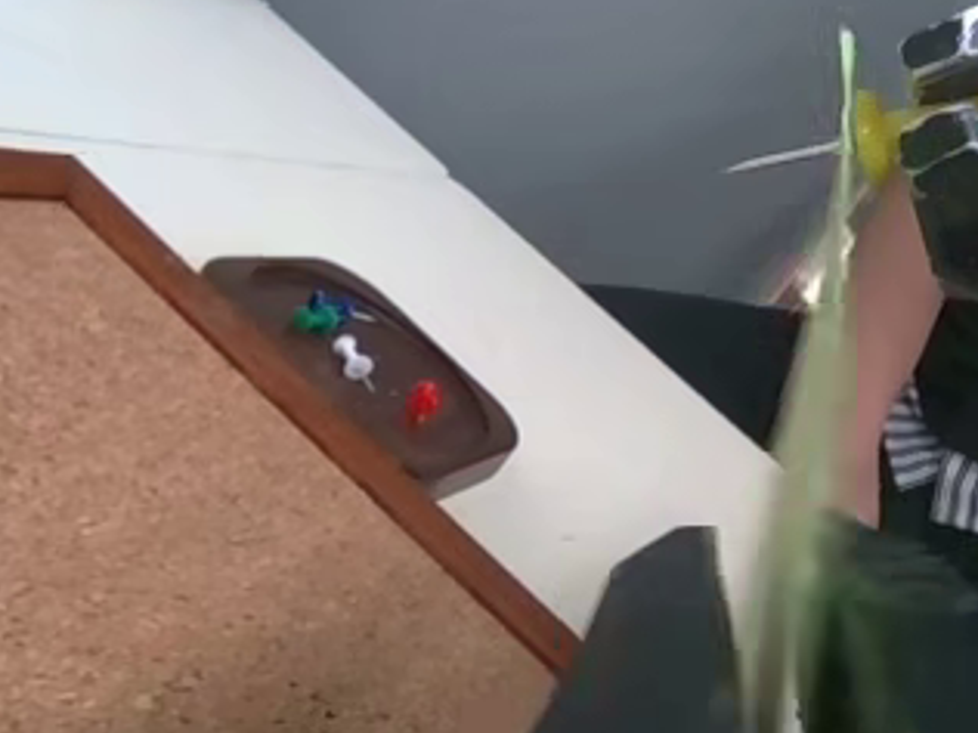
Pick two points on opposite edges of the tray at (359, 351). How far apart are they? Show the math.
True span ≈ 9.3 cm
Endpoints: (261, 257), (483, 469)
Span in the image = √((483 − 261)² + (469 − 257)²) = 307 px
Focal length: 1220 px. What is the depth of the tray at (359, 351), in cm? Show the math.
Depth = focal length × true span / span in the image = 1220 × 9.3 / 307 = 37.0 cm
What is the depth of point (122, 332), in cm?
27.4
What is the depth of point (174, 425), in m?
0.260
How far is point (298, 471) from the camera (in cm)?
28.0
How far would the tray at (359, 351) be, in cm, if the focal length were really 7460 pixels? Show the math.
Depth = focal length × true span / span in the image = 7460 × 9.3 / 307 = 226.0 cm
